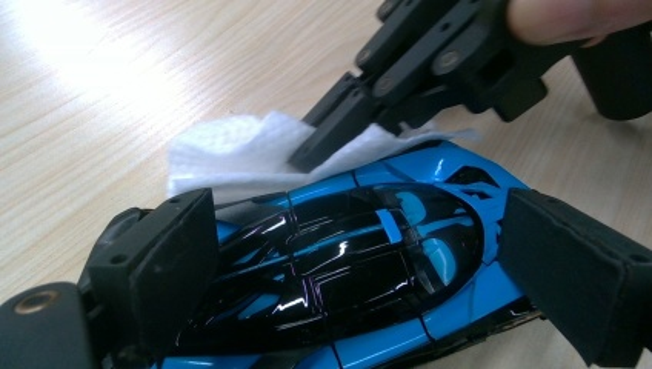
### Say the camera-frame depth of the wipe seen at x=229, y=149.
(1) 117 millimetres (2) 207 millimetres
(1)

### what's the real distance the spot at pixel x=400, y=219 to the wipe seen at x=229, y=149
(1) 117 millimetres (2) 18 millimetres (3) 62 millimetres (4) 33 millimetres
(3)

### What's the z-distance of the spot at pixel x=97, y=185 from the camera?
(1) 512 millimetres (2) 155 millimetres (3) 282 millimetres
(2)

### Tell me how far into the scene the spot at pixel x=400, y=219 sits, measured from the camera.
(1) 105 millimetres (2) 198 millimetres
(1)

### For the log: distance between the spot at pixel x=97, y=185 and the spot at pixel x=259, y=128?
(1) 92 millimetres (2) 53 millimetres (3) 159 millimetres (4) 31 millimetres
(1)

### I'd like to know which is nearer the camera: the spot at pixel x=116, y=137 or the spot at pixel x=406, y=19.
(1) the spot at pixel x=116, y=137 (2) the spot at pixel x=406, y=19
(2)

